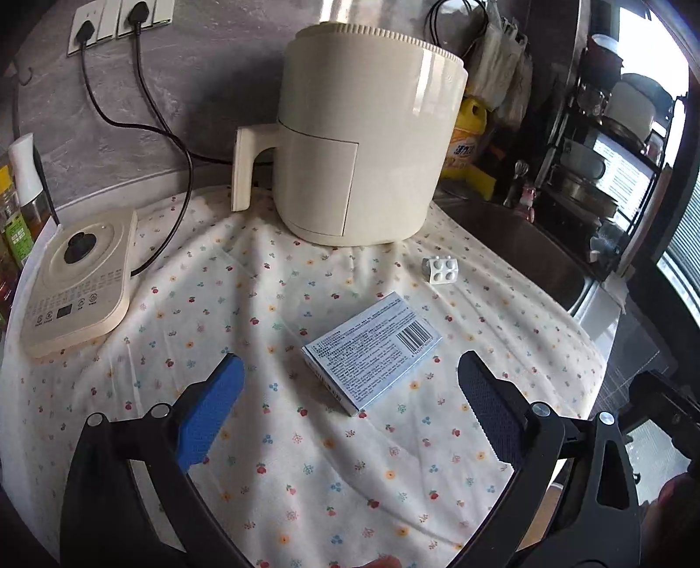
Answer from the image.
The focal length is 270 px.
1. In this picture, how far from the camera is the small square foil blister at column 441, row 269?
about 30.7 centimetres
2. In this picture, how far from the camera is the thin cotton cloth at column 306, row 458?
about 15.4 centimetres
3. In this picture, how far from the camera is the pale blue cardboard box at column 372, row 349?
about 20.4 centimetres
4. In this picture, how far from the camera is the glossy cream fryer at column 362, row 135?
about 22.9 centimetres
